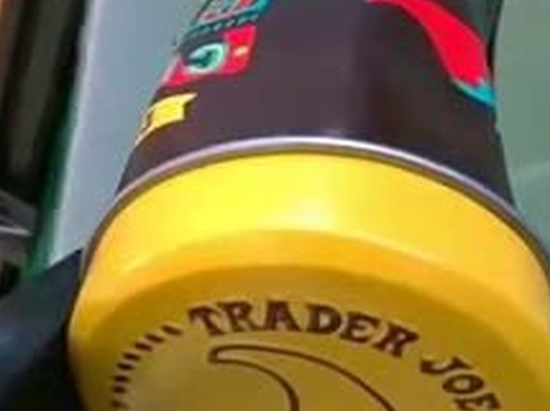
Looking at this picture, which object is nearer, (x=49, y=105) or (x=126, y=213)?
(x=126, y=213)

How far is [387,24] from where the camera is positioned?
8.7 centimetres

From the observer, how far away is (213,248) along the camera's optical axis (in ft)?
0.224

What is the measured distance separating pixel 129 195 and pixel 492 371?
0.036 metres

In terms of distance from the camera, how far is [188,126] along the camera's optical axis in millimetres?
81

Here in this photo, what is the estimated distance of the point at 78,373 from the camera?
0.265 ft

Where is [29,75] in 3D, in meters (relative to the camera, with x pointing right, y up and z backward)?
(-0.068, 0.036, -0.222)

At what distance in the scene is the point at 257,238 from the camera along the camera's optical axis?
68 mm

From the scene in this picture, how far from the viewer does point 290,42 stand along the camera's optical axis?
0.086 meters

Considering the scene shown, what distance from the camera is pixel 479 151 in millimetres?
79

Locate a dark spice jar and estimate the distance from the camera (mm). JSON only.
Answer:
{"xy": [346, 62], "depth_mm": 81}

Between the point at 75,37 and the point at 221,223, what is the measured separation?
0.160 meters

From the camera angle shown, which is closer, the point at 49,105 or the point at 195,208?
the point at 195,208

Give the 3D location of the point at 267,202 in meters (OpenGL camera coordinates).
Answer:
(-0.001, 0.000, -0.069)

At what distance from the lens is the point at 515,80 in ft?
0.637

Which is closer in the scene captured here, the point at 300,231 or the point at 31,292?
the point at 300,231

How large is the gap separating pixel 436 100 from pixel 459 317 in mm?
22

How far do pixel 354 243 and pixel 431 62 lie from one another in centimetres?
2.7

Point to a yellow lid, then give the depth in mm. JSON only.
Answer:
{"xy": [321, 381], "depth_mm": 76}
